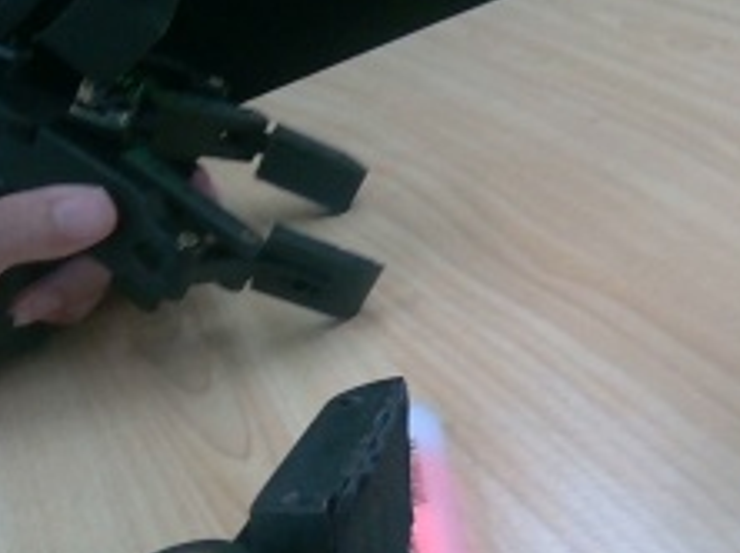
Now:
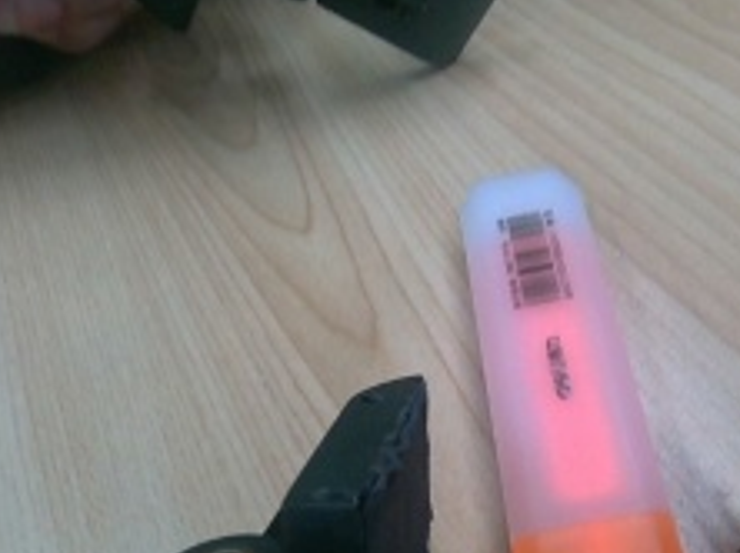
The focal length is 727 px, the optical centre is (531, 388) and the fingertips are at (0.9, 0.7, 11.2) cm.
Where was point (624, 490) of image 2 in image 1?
out of view
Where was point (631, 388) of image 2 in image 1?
out of view
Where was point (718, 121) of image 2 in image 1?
[547, 351]
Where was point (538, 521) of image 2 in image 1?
out of view
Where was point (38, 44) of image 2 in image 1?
[42, 324]
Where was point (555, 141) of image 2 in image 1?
[430, 374]
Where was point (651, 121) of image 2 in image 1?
[500, 354]
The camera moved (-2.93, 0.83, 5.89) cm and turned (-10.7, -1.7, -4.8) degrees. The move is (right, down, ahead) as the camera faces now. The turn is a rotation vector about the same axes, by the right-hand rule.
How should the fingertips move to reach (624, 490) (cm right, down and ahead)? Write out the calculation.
Same point in image 1: out of view, so can't triangulate
Depth by eye ≈ 10.9 cm
Right of the camera = (x - centre x) * depth / focal length = (624 - 531) * 10.9 / 727 = 1.4 cm
Down from the camera = (y - centre y) * depth / focal length = (490 - 388) * 10.9 / 727 = 1.5 cm
From the fingertips = (right, down, depth) - fingertips = (1.4, 1.5, 10.9) - (0.9, 0.7, 11.2) = (0.5, 0.8, -0.3) cm
Is that point where the fingertips would close? yes
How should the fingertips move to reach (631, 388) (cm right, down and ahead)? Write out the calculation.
Same point in image 1: out of view, so can't triangulate
Depth by eye ≈ 12.2 cm
Right of the camera = (x - centre x) * depth / focal length = (631 - 531) * 12.2 / 727 = 1.7 cm
Down from the camera = (y - centre y) * depth / focal length = (388 - 388) * 12.2 / 727 = 0.0 cm
From the fingertips = (right, down, depth) - fingertips = (1.7, 0.0, 12.2) - (0.9, 0.7, 11.2) = (0.8, -0.7, 1.0) cm
Is that point where the fingertips would close? maybe
